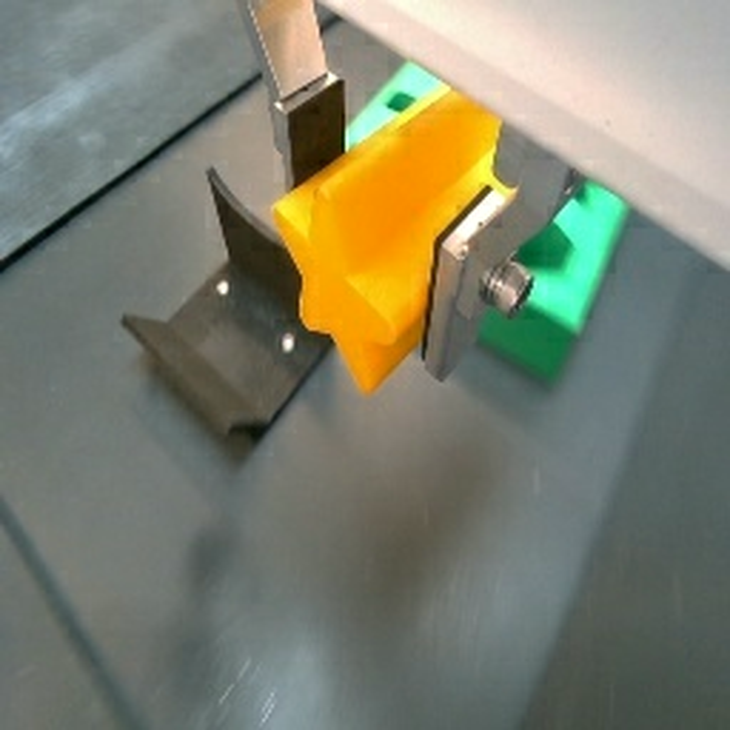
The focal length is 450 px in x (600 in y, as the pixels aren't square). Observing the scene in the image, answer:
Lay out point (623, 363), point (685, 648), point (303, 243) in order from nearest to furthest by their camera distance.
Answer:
point (303, 243) → point (685, 648) → point (623, 363)

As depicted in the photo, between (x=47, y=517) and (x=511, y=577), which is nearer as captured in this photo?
(x=511, y=577)

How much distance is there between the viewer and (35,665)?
0.235 m

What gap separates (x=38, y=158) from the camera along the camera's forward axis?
1.395ft

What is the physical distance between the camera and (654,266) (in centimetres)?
38.0

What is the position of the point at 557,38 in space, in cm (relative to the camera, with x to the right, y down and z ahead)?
(2.8, -3.5, 6.2)

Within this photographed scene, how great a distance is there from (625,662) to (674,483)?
0.090 m

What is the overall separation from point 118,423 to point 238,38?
0.394 meters

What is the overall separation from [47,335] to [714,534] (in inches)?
18.60

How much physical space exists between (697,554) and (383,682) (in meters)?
0.169

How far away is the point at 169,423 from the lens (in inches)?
12.88

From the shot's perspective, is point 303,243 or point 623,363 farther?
point 623,363

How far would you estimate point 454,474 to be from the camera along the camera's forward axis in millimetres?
300

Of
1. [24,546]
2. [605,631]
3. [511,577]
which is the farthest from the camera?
[24,546]

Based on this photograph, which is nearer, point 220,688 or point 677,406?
point 220,688

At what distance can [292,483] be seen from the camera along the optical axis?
0.989ft

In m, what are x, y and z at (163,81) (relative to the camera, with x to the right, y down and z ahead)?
(-0.214, -0.236, 0.490)

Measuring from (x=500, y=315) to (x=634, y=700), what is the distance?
7.49 inches

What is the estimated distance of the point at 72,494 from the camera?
0.303 m

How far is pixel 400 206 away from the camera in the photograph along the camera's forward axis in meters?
0.136

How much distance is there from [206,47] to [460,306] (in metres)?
0.524

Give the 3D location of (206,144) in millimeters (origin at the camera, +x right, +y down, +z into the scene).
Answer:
(-167, -185, 493)

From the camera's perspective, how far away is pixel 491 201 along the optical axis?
0.365 ft
